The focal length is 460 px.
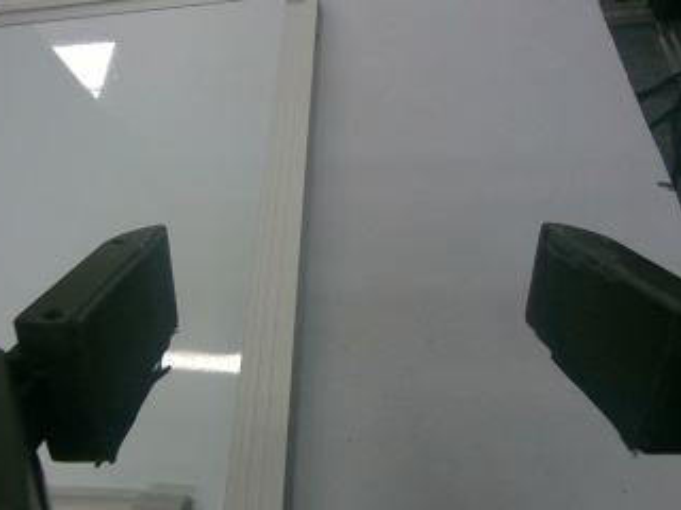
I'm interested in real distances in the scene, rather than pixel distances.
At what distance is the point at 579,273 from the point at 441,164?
0.112 meters

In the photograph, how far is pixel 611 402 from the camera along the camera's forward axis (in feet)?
0.259

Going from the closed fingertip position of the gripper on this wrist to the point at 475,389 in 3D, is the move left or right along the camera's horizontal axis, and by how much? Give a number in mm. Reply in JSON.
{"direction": "right", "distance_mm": 38}

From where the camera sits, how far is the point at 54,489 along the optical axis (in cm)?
13.8

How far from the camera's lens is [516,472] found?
133 millimetres

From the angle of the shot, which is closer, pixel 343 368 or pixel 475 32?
pixel 343 368

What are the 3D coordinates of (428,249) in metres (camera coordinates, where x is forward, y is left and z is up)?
(0.170, -0.032, 0.002)

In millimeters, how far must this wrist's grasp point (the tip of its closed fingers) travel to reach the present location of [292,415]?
55

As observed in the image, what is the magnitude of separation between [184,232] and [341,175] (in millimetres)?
68

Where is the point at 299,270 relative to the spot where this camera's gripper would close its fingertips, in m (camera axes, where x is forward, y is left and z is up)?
(0.050, 0.018, 0.001)

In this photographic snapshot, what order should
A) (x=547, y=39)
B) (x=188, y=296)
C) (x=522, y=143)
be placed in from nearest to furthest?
(x=188, y=296), (x=522, y=143), (x=547, y=39)

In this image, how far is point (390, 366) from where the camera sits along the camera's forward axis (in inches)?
5.92

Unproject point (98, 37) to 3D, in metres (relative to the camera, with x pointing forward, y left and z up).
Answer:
(0.255, 0.137, 0.124)

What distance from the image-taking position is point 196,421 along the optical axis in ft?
0.482

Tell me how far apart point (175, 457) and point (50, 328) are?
0.093 m

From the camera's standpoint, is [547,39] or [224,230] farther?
[547,39]

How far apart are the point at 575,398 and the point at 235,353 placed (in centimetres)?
10.8

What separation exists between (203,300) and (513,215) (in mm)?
119

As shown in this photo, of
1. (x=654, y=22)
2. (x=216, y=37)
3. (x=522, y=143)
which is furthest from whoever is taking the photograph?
(x=654, y=22)

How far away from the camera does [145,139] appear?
0.694 feet

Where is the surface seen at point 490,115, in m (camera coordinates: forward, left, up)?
(0.199, -0.063, 0.059)

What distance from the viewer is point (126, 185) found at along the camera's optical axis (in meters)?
0.198

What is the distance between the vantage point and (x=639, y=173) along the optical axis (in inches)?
7.00

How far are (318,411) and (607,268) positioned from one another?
3.80 inches

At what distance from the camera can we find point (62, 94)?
0.765 ft

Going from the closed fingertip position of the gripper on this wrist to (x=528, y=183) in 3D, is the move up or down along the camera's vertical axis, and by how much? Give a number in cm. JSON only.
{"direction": "up", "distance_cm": 3.4}
